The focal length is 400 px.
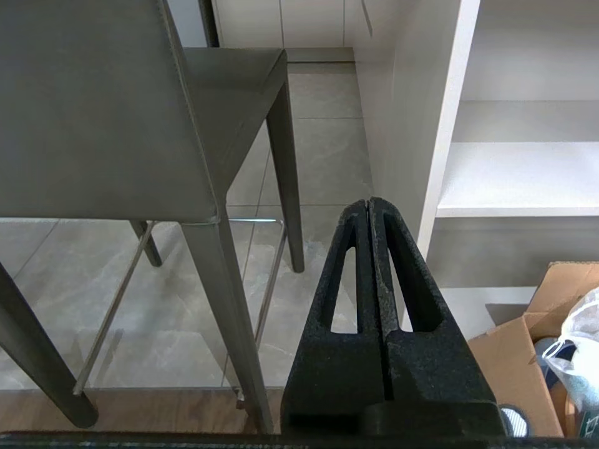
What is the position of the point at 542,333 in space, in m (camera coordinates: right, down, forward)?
(0.428, 0.192, 0.670)

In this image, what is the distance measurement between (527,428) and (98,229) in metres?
1.175

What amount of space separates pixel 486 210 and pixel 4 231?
1330 millimetres

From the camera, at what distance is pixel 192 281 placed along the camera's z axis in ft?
3.466

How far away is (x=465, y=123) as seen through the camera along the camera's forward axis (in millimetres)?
679

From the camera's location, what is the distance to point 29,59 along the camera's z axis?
31.7cm

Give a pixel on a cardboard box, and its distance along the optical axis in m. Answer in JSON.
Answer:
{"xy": [560, 348], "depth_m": 0.560}

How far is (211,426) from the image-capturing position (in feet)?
2.562

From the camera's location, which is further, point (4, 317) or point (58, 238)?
point (58, 238)

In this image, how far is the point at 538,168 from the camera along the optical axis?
0.561 m

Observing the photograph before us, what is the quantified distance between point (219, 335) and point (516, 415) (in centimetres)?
62.0

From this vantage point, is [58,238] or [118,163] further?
[58,238]

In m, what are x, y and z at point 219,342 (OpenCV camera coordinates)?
(-0.174, 0.261, 0.914)

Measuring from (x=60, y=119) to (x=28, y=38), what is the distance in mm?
64

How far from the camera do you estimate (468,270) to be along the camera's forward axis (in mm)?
872

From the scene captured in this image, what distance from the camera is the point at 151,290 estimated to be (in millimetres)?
1044

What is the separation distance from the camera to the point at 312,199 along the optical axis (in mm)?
1284

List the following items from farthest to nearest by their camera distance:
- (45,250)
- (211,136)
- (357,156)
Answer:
1. (357,156)
2. (45,250)
3. (211,136)
